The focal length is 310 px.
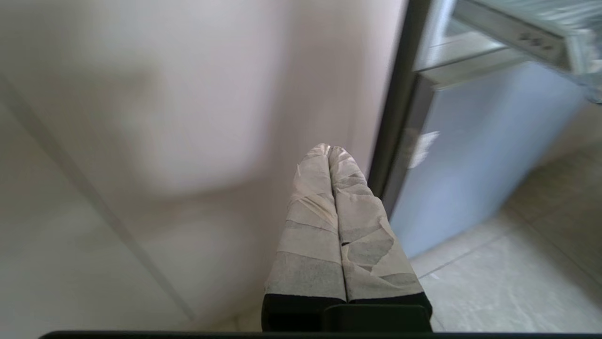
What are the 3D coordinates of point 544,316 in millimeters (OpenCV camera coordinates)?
(813, 487, 1030)

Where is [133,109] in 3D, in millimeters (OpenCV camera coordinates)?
(-211, -77, 389)

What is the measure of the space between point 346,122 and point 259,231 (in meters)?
0.321

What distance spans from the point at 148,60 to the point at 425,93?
43.3 cm

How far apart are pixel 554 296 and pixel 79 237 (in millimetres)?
1405

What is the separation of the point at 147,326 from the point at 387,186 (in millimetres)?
690

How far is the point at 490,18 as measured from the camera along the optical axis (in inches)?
18.59

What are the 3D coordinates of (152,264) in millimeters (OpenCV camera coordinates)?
(-300, 189, 620)

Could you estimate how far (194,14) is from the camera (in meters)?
0.347

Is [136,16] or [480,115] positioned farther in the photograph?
[480,115]

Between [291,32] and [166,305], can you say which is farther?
[166,305]

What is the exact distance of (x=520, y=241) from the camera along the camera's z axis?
47.55 inches

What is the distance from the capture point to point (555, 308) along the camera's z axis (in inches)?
41.25

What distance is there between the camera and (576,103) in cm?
83.3

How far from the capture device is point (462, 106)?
57.2 centimetres

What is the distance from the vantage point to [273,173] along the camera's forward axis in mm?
596

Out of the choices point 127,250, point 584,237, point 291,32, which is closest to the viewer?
point 291,32

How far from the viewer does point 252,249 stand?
0.753 meters

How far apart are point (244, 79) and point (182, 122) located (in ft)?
0.345

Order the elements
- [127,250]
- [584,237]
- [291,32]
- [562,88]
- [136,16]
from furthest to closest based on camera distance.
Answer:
[584,237]
[562,88]
[127,250]
[291,32]
[136,16]

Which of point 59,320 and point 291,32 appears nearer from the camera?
point 291,32

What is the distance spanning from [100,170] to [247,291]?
1.951ft

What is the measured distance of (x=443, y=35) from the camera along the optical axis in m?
0.531
